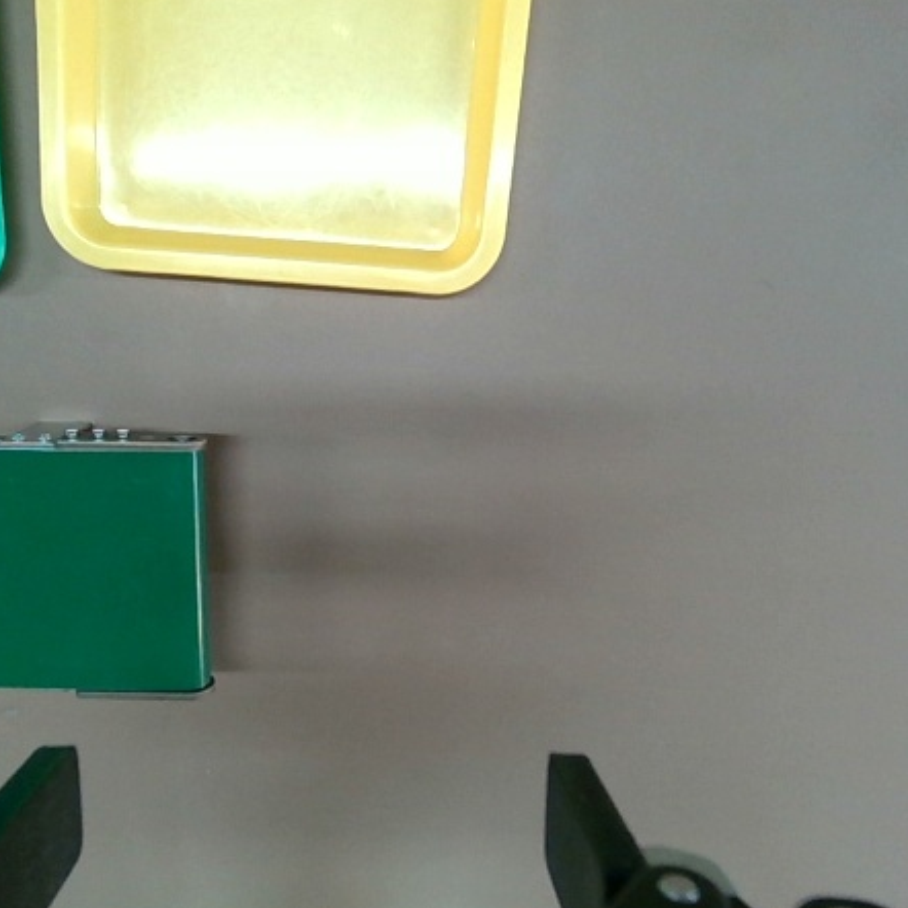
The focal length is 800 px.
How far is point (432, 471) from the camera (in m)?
0.52
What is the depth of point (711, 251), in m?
0.48
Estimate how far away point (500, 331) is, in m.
0.49
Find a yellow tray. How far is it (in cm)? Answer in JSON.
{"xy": [288, 134], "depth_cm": 46.4}
